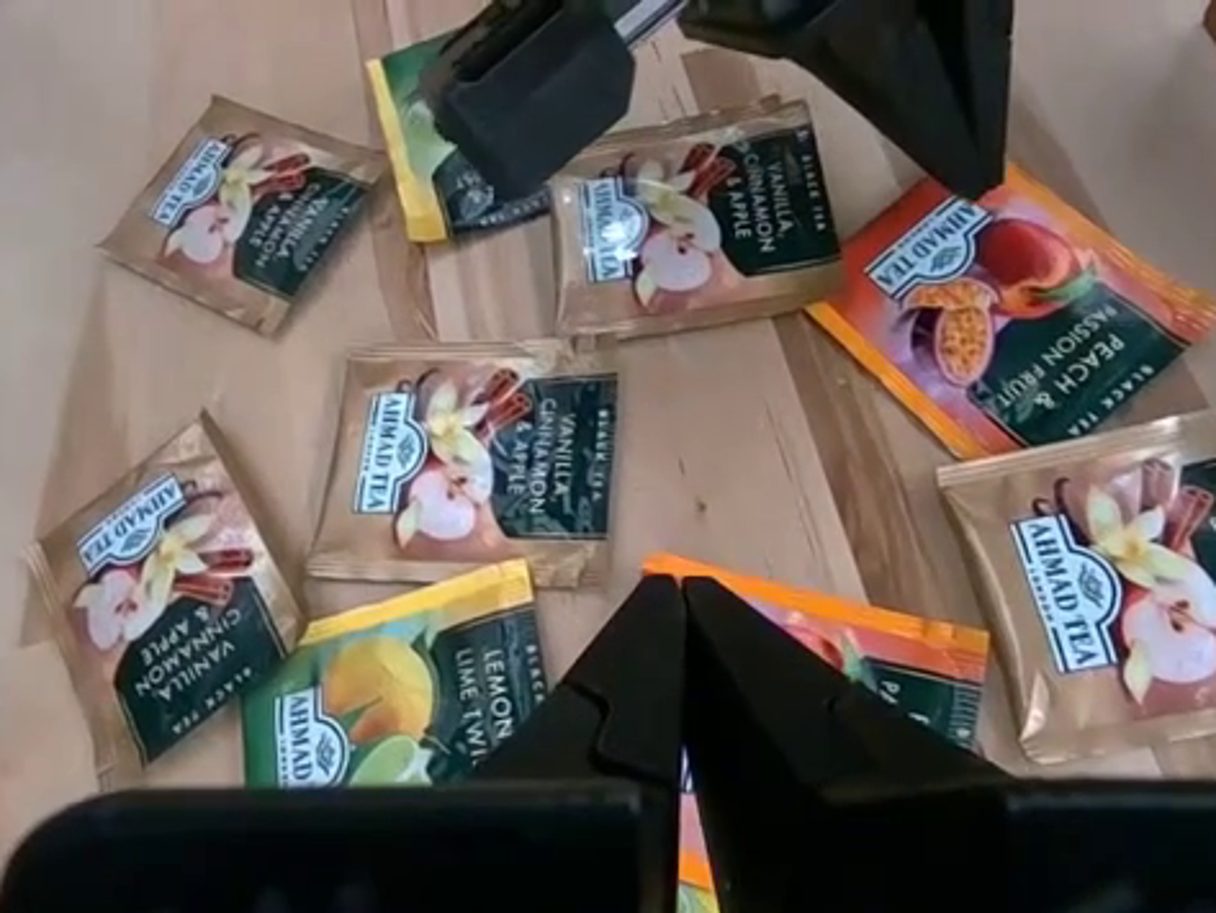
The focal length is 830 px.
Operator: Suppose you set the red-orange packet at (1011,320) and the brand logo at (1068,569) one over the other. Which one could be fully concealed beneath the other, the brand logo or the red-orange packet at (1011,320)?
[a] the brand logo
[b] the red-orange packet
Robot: a
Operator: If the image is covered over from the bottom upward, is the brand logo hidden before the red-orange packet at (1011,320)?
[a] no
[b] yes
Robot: b
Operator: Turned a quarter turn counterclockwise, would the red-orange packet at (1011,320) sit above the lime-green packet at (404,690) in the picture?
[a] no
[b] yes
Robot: b
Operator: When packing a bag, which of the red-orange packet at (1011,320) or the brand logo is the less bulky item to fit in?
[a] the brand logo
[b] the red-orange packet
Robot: a
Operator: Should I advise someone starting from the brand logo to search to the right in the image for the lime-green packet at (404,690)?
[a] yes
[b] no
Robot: b
